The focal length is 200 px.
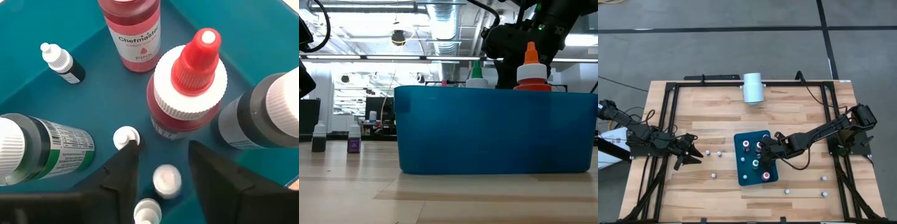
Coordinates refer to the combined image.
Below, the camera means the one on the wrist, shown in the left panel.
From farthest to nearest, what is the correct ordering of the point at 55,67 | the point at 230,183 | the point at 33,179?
the point at 55,67, the point at 33,179, the point at 230,183

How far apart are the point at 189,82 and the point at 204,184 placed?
0.149 ft

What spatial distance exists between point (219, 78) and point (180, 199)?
11.5cm

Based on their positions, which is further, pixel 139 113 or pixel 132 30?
pixel 139 113

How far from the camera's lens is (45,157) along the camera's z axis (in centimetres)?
9.8

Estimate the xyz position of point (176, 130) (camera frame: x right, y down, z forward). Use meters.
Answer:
(0.013, 0.009, 0.098)

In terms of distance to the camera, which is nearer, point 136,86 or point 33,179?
point 33,179

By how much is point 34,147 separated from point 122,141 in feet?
0.17

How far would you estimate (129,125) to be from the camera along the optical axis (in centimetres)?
17.0

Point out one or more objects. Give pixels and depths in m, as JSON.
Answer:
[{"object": "tray", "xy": [14, 81], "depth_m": 0.172}]

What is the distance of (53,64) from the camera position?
144mm

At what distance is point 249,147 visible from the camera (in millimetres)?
122

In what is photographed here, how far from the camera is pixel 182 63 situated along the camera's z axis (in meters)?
0.06

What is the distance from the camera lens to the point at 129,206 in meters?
0.08

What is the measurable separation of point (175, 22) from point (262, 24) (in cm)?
8.0

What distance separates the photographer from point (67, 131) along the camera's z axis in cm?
12.9

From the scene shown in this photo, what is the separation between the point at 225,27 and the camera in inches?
6.20

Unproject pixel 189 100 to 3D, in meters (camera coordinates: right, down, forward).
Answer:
(0.014, -0.004, 0.074)
